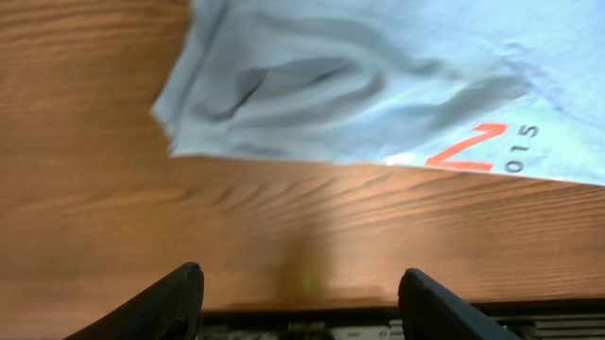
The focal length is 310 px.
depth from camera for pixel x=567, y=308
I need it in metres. Roughly 0.37m
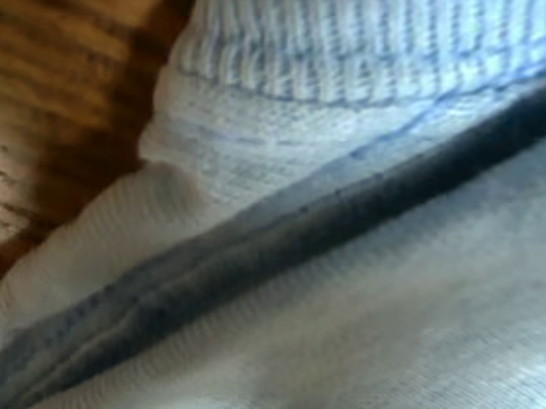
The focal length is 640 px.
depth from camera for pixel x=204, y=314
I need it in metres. Roughly 0.07m
